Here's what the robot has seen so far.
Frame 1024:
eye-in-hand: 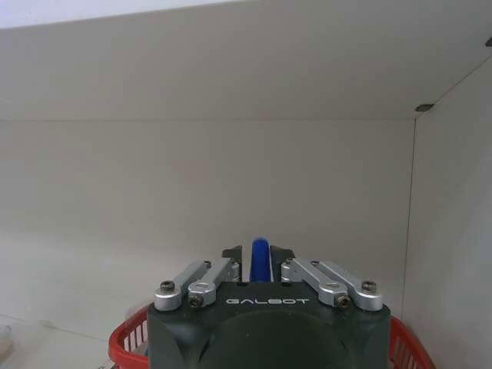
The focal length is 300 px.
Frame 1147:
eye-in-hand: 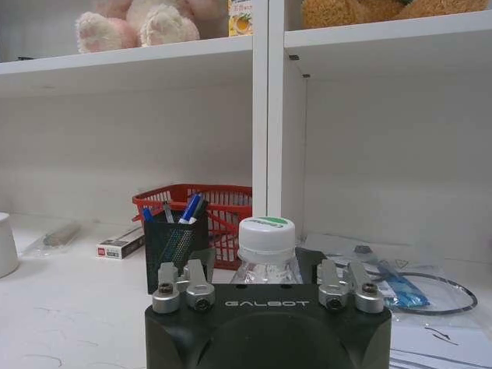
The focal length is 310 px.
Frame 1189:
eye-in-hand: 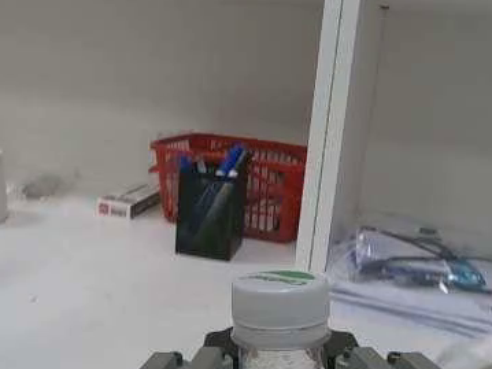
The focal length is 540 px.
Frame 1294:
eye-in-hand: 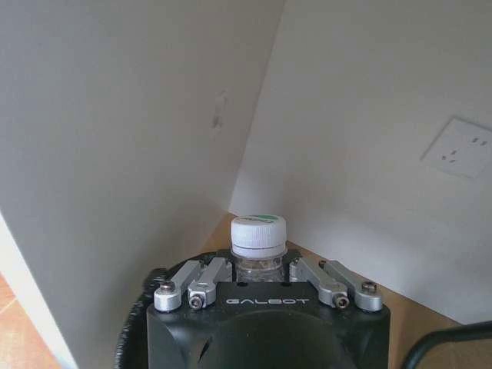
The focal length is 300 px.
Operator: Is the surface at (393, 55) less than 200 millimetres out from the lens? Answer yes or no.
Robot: No
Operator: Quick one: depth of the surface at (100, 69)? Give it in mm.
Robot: Its depth is about 185 millimetres.
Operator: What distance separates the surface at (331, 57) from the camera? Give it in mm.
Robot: Close to 499 millimetres.
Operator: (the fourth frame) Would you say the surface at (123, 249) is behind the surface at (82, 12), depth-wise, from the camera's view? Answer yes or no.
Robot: Yes
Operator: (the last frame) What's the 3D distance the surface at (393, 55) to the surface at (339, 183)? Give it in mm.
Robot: 259 millimetres
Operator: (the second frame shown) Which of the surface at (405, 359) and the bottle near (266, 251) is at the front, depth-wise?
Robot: The nearer one is the bottle near (266, 251).
